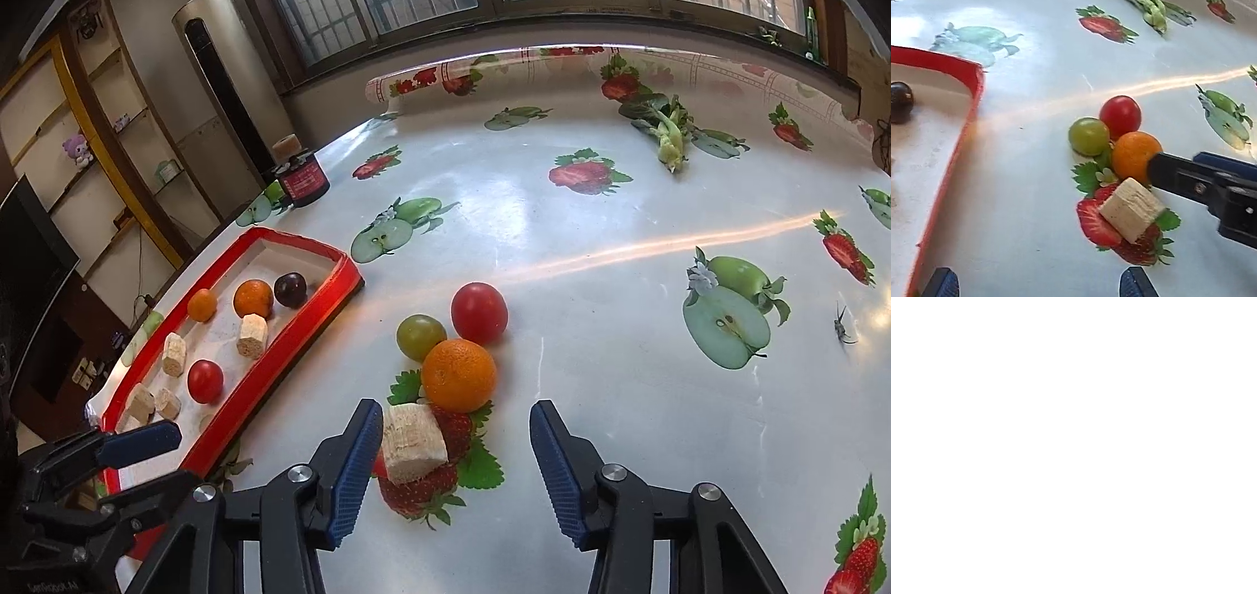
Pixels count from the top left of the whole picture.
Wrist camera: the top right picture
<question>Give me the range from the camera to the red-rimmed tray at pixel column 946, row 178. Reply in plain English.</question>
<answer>Somewhere near 165 mm.</answer>
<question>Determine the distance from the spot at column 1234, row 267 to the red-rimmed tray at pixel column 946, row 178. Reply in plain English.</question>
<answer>Roughly 200 mm in a straight line.</answer>
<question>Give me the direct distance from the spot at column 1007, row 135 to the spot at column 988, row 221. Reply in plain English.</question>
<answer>roughly 68 mm</answer>
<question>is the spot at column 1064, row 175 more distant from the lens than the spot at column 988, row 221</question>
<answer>yes</answer>
